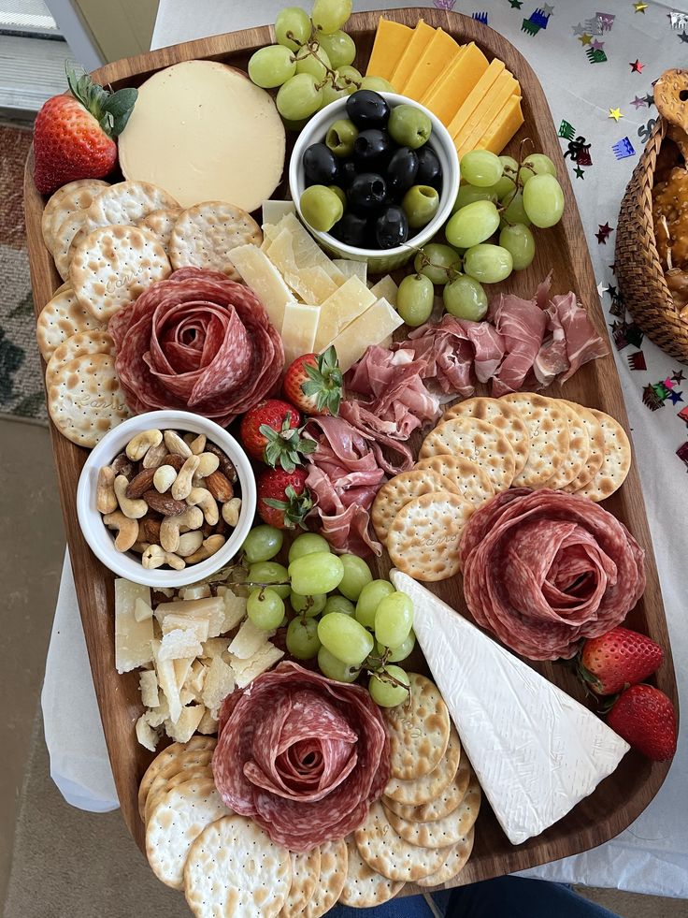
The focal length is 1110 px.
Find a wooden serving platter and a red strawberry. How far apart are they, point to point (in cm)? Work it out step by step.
Wooden serving platter: at (580, 388), depth ~ 60.6 cm
Red strawberry: at (78, 133), depth ~ 56.7 cm
Gap in the image plane ~ 29.3 cm
Depth gap = 60.6 - 56.7 = 3.9 cm
Straight-line distance = sqrt(gap in the image plane**2 + depth gap**2) = sqrt(29.3**2 + 3.9**2) = 29.6 cm
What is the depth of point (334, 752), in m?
0.534
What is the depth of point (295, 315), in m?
0.565
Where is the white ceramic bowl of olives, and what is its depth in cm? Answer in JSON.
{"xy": [375, 178], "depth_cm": 55.4}
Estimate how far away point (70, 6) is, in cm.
69.5
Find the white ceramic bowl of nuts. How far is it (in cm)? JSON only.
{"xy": [166, 499], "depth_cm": 53.4}
